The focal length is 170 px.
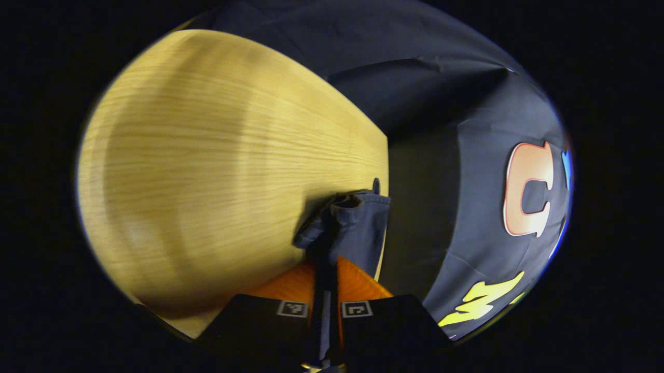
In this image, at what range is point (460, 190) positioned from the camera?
0.29m

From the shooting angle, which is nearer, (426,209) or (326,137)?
(326,137)

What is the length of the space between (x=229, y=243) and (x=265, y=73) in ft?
0.41

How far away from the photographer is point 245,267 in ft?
0.26

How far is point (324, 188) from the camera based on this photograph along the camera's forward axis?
0.503 feet

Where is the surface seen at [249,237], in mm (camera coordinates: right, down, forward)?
(-46, 32, 84)

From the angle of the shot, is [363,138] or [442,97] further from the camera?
[442,97]

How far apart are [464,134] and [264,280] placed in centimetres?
45.0

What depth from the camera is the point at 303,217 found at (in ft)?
0.42

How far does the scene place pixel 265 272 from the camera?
9.1 cm

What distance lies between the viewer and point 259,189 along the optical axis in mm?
90

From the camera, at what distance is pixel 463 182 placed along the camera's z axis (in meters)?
0.29

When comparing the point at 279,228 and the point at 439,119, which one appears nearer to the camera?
the point at 279,228

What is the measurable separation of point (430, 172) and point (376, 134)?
0.17 meters

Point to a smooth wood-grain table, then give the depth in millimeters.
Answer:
[207,171], 62 millimeters

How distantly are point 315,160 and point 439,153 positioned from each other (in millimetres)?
331

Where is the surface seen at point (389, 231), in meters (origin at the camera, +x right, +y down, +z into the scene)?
(0.165, 0.134, 0.431)

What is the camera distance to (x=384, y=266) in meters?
0.45
